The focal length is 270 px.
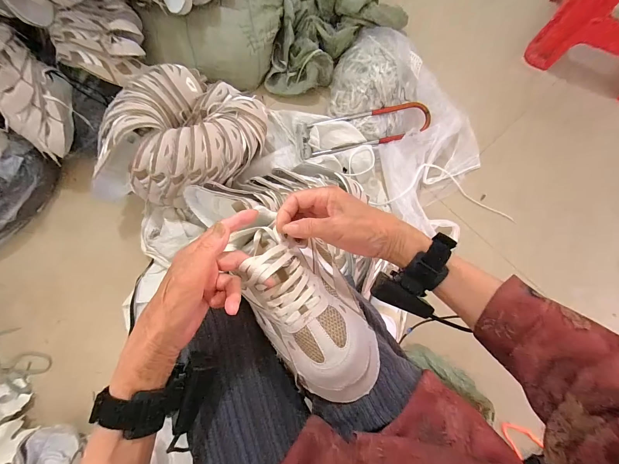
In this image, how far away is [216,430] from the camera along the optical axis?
303 millimetres

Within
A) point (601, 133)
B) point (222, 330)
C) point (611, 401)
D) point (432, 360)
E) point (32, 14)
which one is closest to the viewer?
point (611, 401)

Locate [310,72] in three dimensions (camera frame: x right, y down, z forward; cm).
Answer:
(0.4, -49.8, 85.5)

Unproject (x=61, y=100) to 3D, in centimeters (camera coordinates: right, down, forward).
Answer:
(-70.2, -37.3, 77.5)

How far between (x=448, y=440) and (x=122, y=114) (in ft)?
2.975

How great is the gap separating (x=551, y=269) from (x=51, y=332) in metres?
1.409

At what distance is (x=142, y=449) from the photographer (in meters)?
0.228

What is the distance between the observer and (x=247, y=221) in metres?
0.319

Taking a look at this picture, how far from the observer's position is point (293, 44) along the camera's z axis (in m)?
0.882

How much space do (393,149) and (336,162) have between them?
0.528 ft

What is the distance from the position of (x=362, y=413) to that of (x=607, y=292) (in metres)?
0.807

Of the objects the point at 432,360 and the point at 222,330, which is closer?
the point at 222,330

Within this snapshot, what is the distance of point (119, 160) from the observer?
76.1cm

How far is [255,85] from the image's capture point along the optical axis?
893mm

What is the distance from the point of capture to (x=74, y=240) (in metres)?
0.794

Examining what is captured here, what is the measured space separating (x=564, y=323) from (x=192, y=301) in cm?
32.3

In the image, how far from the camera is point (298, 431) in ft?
1.094

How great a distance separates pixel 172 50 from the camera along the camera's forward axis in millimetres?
827

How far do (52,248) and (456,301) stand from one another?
3.367ft

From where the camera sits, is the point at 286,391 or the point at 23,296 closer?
the point at 286,391

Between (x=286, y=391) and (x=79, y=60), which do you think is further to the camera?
(x=79, y=60)

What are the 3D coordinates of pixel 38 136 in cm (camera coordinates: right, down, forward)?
(-72.9, -25.7, 73.8)

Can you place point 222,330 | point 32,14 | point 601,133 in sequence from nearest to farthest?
point 222,330 → point 32,14 → point 601,133
